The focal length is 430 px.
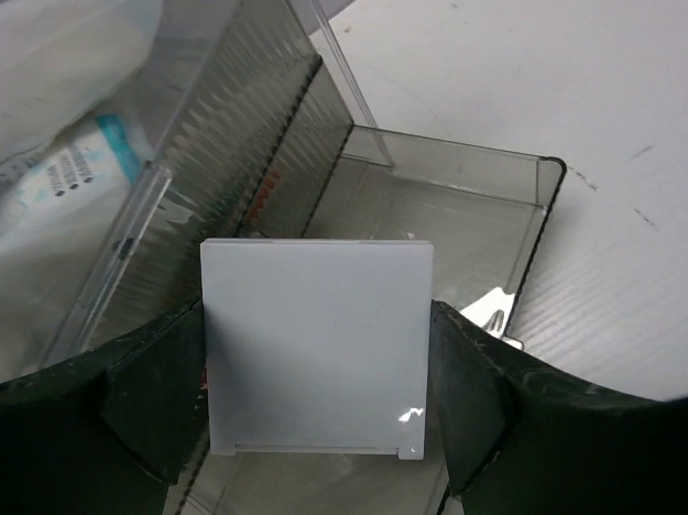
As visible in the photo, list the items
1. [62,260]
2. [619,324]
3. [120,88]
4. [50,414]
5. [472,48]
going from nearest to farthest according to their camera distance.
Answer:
1. [50,414]
2. [62,260]
3. [120,88]
4. [619,324]
5. [472,48]

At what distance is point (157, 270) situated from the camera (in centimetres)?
14.5

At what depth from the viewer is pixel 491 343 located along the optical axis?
0.334 feet

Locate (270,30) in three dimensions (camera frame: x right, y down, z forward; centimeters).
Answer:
(-2.8, -8.5, 16.1)

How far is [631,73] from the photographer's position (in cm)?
24.9

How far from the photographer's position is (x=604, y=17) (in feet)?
0.87

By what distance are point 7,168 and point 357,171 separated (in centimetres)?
19.1

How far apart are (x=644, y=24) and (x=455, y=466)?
279 millimetres

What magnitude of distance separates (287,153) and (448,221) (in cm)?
11.3

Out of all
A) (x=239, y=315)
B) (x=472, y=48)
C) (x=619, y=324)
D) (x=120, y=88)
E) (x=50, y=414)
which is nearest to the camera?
(x=50, y=414)

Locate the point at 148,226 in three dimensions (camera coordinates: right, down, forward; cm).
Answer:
(-6.2, -1.0, 13.5)

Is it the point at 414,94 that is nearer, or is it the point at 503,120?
the point at 503,120

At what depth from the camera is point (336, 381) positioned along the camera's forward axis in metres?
0.13

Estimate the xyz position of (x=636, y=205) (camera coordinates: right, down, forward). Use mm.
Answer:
(152, -27, 226)

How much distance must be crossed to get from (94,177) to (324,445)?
4.97 inches

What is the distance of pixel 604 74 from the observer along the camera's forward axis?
25.4 cm

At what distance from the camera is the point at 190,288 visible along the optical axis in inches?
6.48

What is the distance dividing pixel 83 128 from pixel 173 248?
8.0 centimetres

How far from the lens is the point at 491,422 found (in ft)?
0.28

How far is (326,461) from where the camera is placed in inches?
9.47

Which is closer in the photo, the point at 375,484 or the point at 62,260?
the point at 62,260

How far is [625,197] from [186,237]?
220 mm

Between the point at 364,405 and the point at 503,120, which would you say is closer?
the point at 364,405
